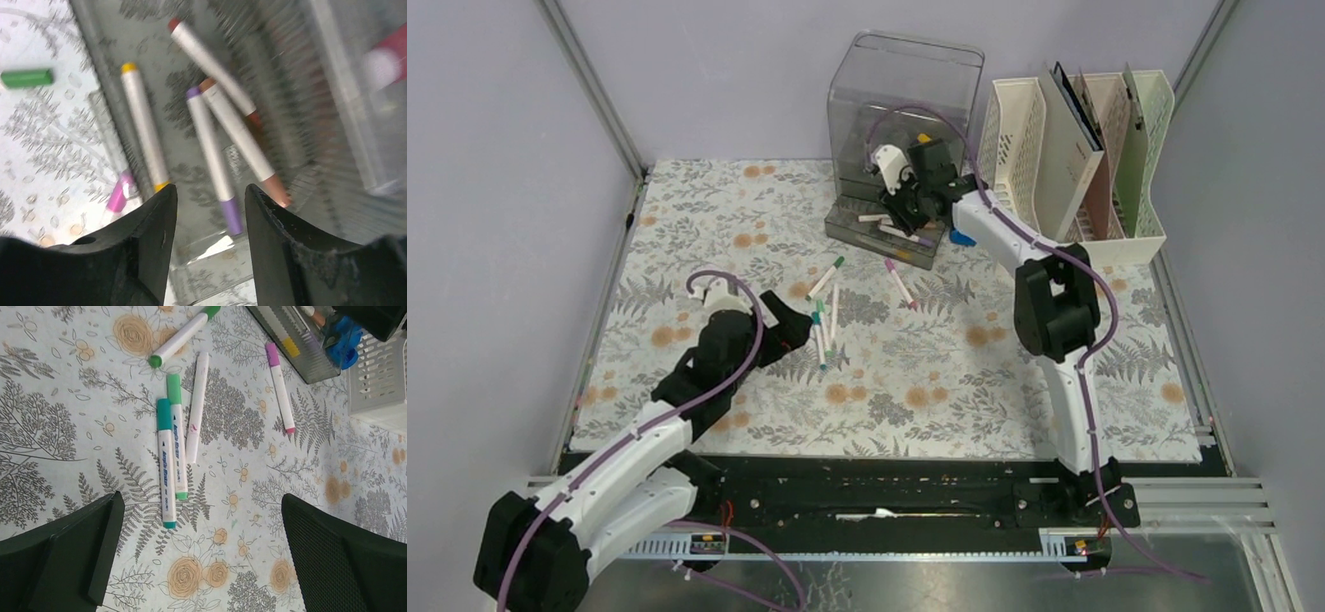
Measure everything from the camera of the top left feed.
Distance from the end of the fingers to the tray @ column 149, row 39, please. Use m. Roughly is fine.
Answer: 0.14
